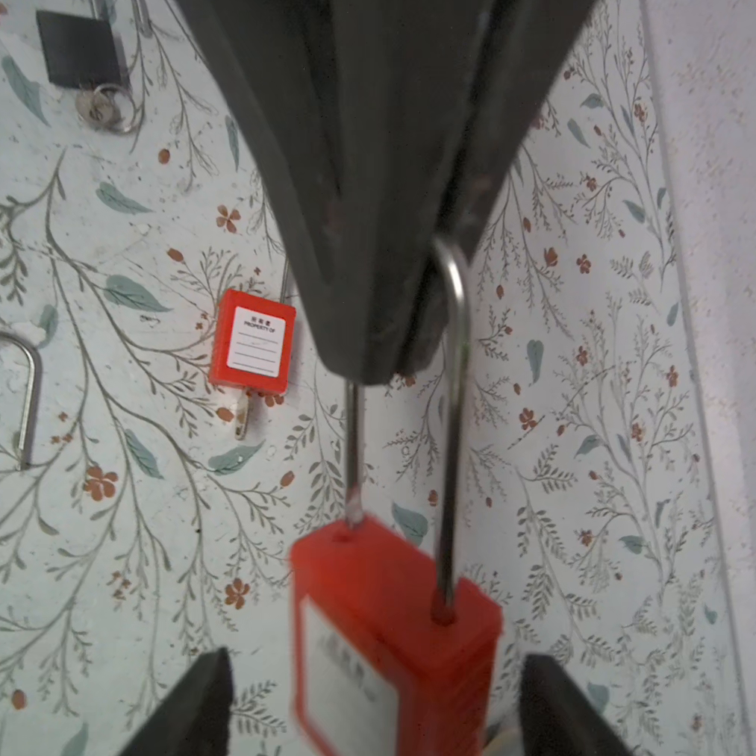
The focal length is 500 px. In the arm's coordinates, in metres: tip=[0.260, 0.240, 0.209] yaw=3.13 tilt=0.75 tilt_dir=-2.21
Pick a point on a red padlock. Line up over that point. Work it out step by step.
Red padlock: at (394, 676)
Going straight down, the gripper lands at: (371, 682)
Offset right in the picture ≈ -0.005 m (as if seen from straight overhead; perspective puts the point's pixel right of the landing spot)
Offset up in the picture ≈ 0.008 m
Picture right, in the arm's axes = (cos(yaw), sin(yaw)) = (cos(3.13), sin(3.13)) = (-1.000, 0.012)
Picture up, in the arm's axes = (-sin(yaw), cos(yaw)) = (-0.012, -1.000)
Move = offset right × picture right + offset up × picture up = -0.005 × (-1.000, 0.012) + 0.008 × (-0.012, -1.000) = (0.005, -0.008) m
New position = tip + move = (0.260, 0.240) + (0.005, -0.008) = (0.265, 0.232) m
Length of the move = √(0.005² + (-0.008)²) = 0.009 m
Lined up already (within 0.02 m)? 0.009 < 0.02, so yes
